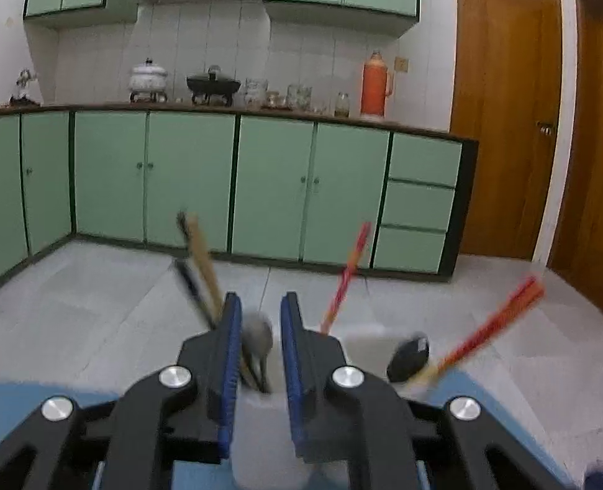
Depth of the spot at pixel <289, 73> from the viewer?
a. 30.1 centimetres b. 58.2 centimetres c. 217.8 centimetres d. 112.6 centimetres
c. 217.8 centimetres
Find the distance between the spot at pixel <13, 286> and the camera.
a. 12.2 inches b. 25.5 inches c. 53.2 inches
c. 53.2 inches
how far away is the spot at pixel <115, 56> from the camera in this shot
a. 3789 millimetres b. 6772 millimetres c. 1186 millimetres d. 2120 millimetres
d. 2120 millimetres
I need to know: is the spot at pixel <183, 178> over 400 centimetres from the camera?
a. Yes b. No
b. No
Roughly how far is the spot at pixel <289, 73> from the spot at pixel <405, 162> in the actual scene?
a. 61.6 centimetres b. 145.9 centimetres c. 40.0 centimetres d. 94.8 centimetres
d. 94.8 centimetres
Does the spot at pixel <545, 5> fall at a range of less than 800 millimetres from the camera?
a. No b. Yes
a. No
